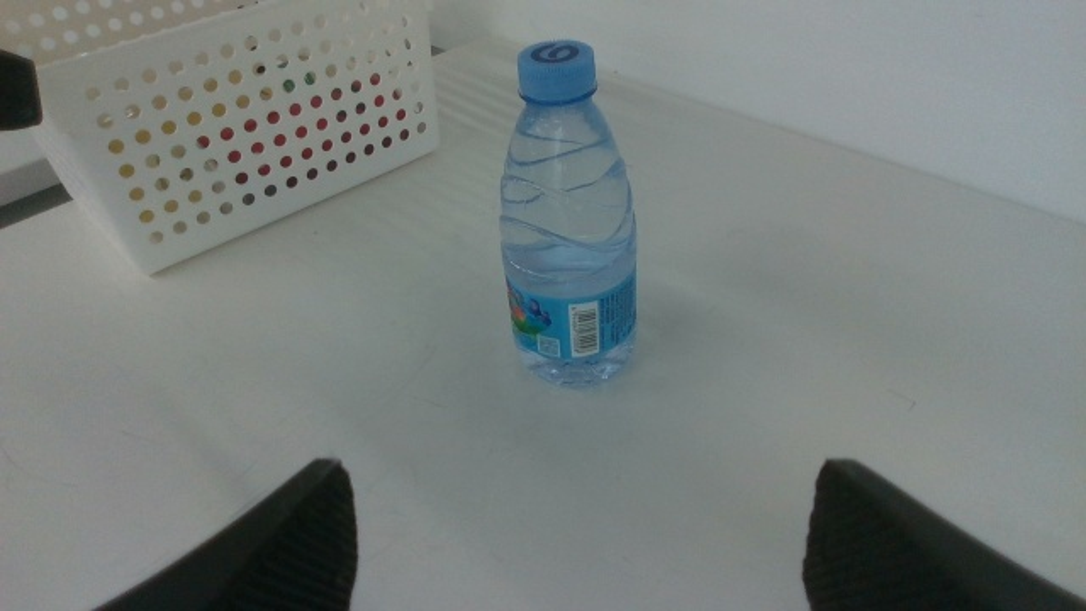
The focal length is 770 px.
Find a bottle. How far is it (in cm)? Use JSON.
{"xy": [552, 192], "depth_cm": 31.6}
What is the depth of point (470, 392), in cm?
40.5
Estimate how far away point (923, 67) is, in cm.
50.8
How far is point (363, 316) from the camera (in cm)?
46.0
